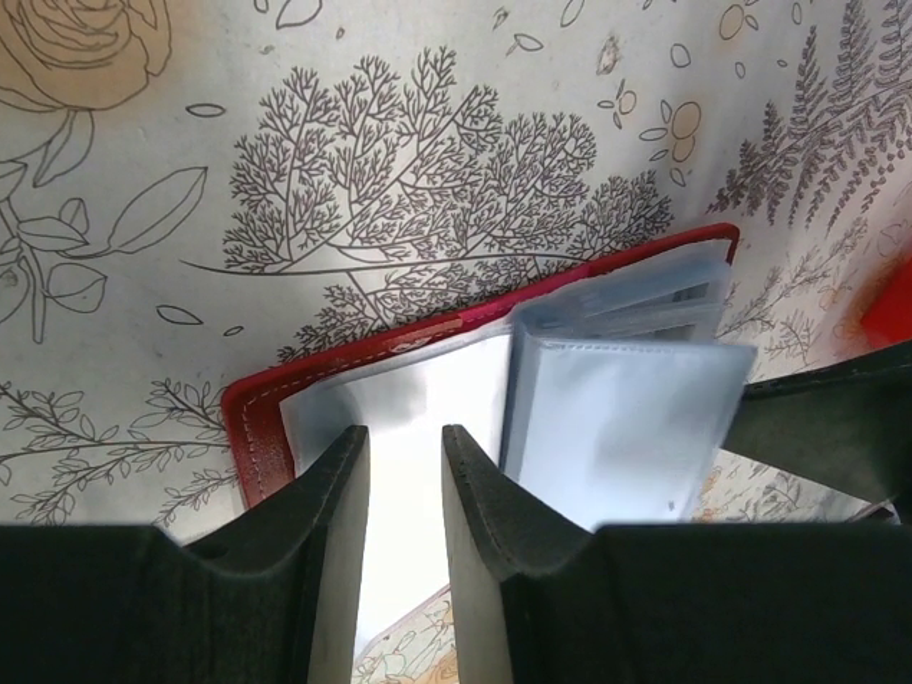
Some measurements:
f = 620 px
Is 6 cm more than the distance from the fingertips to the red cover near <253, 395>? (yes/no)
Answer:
yes
